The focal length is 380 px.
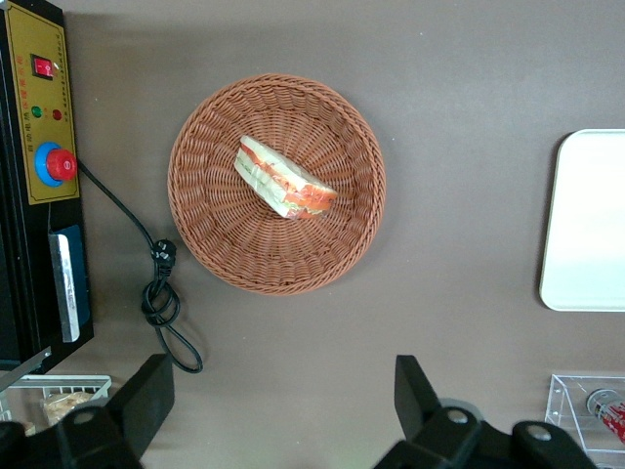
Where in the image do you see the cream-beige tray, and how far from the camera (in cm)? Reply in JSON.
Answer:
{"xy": [591, 225], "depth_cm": 54.5}

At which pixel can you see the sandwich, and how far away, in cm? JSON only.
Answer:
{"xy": [283, 181], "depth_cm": 43.8}

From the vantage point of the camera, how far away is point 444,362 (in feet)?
1.99

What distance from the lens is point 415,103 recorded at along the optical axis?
0.52 m

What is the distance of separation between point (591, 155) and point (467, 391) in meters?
0.40

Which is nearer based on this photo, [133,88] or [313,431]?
[133,88]

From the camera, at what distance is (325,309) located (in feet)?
1.95

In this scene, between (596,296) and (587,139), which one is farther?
(596,296)

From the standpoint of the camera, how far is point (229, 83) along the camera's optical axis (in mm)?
529

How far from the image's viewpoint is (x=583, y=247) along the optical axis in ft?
1.81

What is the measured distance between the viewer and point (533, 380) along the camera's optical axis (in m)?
0.60

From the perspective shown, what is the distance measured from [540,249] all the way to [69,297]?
0.67 meters

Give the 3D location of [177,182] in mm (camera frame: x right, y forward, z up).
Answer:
(-185, 506, 77)

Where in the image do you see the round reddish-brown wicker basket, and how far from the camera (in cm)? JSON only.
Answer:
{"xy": [210, 244], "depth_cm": 54.2}

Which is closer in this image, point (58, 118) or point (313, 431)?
point (58, 118)

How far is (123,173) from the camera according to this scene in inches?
22.15

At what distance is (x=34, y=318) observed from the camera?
479mm

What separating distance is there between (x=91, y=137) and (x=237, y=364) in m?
0.42

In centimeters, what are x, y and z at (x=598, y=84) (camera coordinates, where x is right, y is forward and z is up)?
(38.1, 50.8, 20.9)

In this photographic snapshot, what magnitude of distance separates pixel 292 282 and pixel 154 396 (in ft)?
1.32
